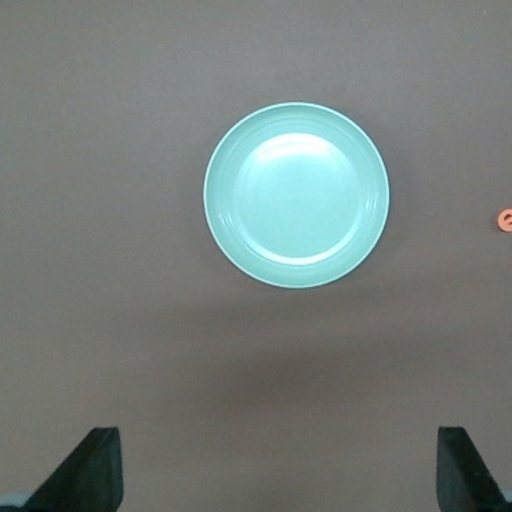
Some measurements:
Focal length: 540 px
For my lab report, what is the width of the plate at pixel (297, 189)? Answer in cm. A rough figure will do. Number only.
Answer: 20
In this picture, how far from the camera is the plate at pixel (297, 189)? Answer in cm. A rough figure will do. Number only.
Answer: 59
